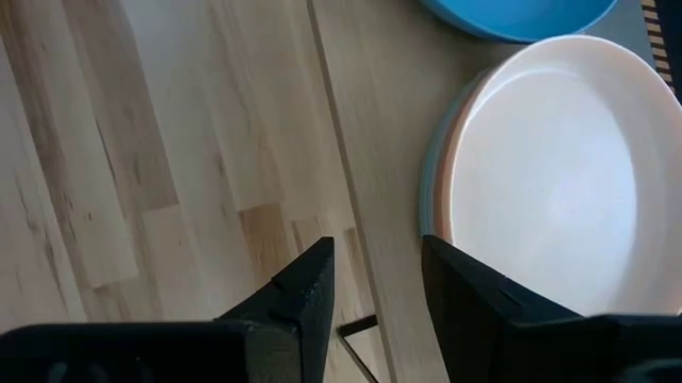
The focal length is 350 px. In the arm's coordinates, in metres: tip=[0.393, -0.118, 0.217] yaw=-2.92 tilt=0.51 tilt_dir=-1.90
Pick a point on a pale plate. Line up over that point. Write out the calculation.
Pale plate: pixel (557, 203)
Spot straight below the gripper: (291, 228)
Gap right in the picture: about 0.137 m
Gap up in the picture: about 0.019 m
Picture right, in the arm's axes = (cos(yaw), sin(yaw)) = (cos(-2.92), sin(-2.92)) = (-0.976, -0.220)
Picture up, in the arm's axes = (-sin(yaw), cos(yaw)) = (0.220, -0.976)
Move = gap right * picture right + gap up * picture up = 0.137 * (-0.976, -0.220) + 0.019 * (0.220, -0.976) = (-0.130, -0.049) m
Target = tip + move = (0.393, -0.118) + (-0.130, -0.049) = (0.263, -0.167) m
Length of the move = sqrt((-0.130)^2 + (-0.049)^2) = 0.139 m
Lined up before moving (within 0.02 m)? 0.139 >= 0.02, so no
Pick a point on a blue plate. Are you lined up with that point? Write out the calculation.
Blue plate: pixel (503, 20)
Spot straight below the gripper: (291, 228)
Gap right in the picture: about 0.103 m
Gap up in the picture: about 0.129 m
Picture right, in the arm's axes = (cos(yaw), sin(yaw)) = (cos(-2.92), sin(-2.92)) = (-0.976, -0.220)
Picture up, in the arm's axes = (-sin(yaw), cos(yaw)) = (0.220, -0.976)
Move = gap right * picture right + gap up * picture up = 0.103 * (-0.976, -0.220) + 0.129 * (0.220, -0.976) = (-0.072, -0.149) m
Target = tip + move = (0.393, -0.118) + (-0.072, -0.149) = (0.321, -0.267) m
Length of the move = sqrt((-0.072)^2 + (-0.149)^2) = 0.165 m
Lined up (within 0.02 m)? 0.165 >= 0.02, so no
